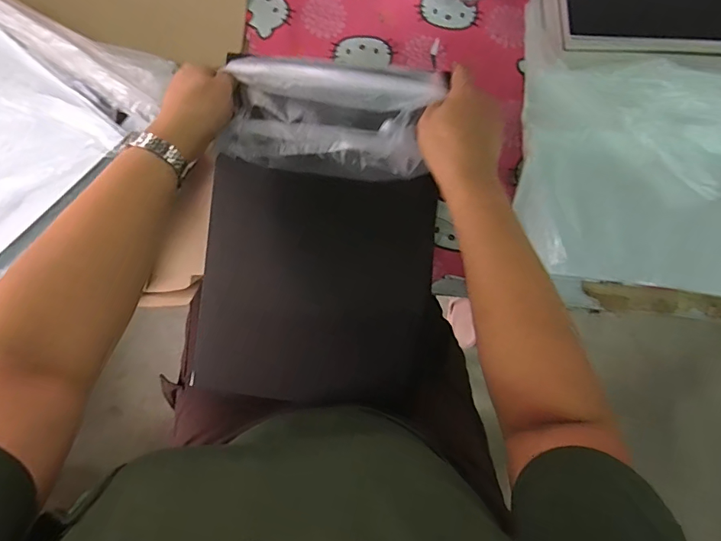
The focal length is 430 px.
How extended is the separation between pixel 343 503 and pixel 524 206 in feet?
1.418

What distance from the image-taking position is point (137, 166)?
1.177ft

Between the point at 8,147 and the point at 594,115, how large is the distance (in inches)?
27.58

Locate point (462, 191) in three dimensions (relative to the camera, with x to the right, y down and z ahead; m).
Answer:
(0.088, -0.068, 0.372)

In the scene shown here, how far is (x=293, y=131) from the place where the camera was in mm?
433

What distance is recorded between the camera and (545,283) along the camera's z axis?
13.15 inches

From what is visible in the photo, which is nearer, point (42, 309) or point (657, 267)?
point (42, 309)

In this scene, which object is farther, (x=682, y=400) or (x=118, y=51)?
(x=682, y=400)

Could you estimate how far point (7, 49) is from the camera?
513mm

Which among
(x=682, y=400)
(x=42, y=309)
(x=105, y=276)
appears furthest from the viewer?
(x=682, y=400)

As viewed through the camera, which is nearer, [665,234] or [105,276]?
[105,276]

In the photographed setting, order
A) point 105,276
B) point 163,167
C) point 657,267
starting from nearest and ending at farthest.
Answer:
point 105,276, point 163,167, point 657,267

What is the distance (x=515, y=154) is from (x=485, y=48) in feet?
0.504

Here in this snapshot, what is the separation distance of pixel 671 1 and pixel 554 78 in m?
0.195

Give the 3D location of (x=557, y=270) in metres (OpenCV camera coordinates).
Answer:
(0.244, 0.000, 0.532)

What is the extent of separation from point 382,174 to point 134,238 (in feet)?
0.761

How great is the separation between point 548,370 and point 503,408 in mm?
58

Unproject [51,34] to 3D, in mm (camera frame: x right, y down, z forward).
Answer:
(-362, -277, 515)

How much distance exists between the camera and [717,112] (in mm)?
543

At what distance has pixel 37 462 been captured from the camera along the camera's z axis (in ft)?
0.840

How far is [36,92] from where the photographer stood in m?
0.514

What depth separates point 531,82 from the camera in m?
0.583

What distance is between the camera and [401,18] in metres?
0.606
